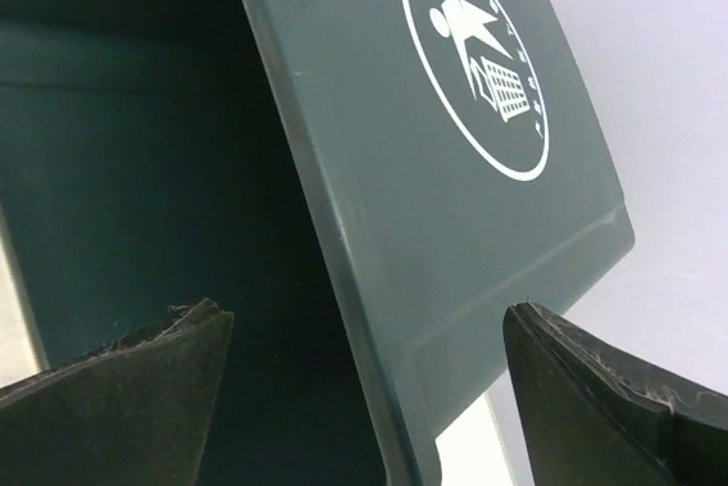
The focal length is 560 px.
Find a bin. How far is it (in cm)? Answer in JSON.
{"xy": [331, 90], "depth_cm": 17.3}
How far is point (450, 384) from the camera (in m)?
0.18
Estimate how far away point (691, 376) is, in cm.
49.9
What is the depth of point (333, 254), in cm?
15.5
